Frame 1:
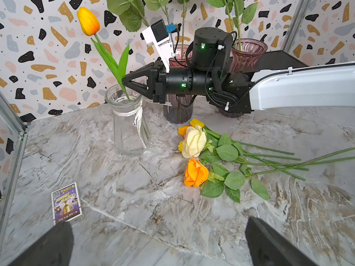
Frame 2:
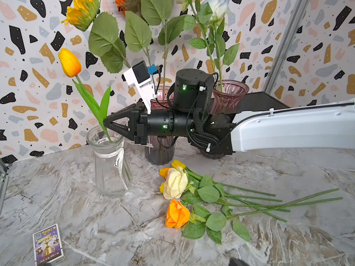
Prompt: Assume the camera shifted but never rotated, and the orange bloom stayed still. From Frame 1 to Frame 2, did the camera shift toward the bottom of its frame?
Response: No

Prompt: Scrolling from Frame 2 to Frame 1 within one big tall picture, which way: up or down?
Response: Down

